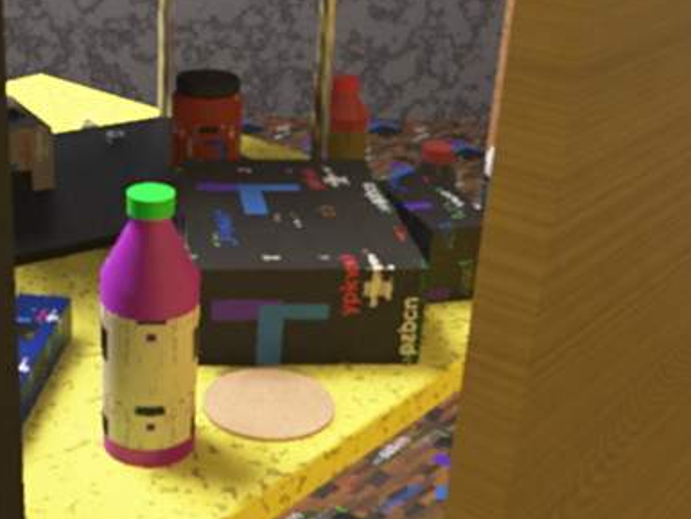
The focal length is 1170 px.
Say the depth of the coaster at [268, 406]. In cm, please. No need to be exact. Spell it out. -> eighty-six centimetres
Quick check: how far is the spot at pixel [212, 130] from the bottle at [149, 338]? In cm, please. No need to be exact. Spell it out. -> fifty-one centimetres
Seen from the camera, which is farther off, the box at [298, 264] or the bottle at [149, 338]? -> the box
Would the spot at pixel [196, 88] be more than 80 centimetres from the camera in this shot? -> yes
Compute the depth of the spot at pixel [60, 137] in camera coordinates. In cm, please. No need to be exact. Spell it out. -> one hundred thirty-six centimetres
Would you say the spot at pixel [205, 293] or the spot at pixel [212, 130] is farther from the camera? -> the spot at pixel [212, 130]
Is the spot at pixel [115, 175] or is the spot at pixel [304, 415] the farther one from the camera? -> the spot at pixel [115, 175]
